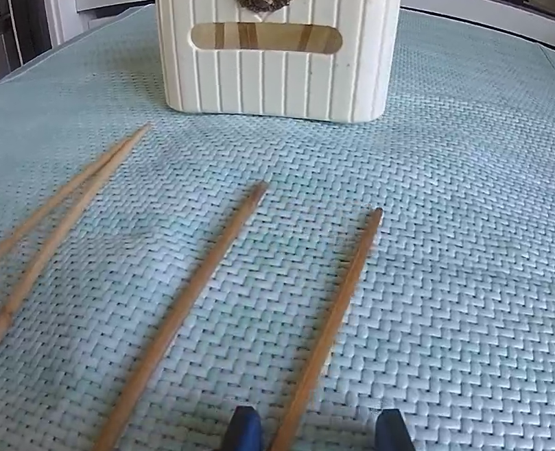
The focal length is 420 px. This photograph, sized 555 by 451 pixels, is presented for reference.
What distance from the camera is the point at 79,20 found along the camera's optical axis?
0.791m

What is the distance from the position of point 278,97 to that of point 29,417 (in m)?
0.233

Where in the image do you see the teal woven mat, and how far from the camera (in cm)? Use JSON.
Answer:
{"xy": [529, 279], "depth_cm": 17.0}

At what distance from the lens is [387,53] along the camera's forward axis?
25.3cm

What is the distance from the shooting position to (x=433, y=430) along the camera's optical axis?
11.6 centimetres

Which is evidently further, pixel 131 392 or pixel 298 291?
pixel 298 291

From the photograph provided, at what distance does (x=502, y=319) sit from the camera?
15.2 cm

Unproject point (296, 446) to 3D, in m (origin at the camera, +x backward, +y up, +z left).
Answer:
(-0.115, -0.066, -0.005)

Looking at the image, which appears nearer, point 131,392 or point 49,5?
point 131,392

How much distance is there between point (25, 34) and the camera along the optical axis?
766 mm

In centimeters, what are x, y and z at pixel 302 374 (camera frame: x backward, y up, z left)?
(-13.5, -5.0, -0.8)

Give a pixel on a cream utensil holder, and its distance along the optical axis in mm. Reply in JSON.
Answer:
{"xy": [278, 32], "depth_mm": 246}

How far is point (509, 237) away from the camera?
0.193 m

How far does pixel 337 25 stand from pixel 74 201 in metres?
0.182

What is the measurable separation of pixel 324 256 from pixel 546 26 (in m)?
0.693

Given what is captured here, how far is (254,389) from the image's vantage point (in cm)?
13.1

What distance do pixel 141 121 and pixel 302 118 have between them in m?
0.116

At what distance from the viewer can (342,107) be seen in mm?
270

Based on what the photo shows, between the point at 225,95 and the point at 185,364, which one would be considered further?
the point at 225,95
